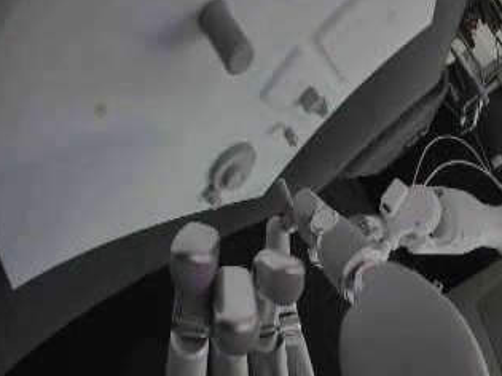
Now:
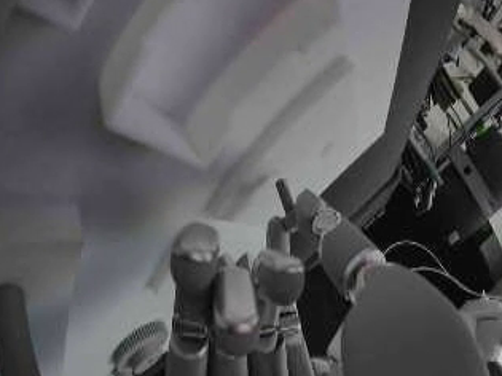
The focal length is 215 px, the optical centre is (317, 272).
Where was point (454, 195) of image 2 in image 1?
[500, 116]
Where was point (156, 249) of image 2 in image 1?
[278, 56]
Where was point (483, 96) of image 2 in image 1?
out of view
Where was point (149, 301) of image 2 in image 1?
[253, 113]
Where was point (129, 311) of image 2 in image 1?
[240, 115]
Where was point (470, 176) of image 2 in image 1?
out of view
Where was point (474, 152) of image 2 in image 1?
out of view
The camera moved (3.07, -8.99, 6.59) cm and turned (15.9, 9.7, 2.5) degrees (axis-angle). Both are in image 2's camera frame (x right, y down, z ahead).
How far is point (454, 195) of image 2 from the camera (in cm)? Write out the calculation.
Match in image 1: (500, 116)
Lens distortion: too large to triangulate
Estimated depth ≈ 99.3 cm
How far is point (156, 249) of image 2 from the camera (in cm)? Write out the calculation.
Match in image 1: (278, 56)
Lens distortion: too large to triangulate
Estimated depth ≈ 10.7 cm
